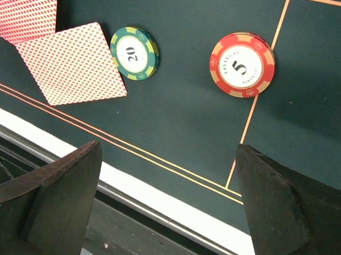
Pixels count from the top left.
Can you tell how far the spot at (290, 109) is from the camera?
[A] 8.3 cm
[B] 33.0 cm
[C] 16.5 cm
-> [C]
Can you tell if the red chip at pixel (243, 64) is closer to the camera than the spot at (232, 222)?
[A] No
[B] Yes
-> [B]
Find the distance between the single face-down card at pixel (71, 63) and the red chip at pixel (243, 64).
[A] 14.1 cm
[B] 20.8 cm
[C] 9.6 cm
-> [A]
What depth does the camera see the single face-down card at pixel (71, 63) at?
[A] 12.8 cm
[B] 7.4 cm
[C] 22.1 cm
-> [C]
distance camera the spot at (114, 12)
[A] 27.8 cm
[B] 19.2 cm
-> [B]
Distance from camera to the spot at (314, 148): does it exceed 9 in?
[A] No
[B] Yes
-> [A]
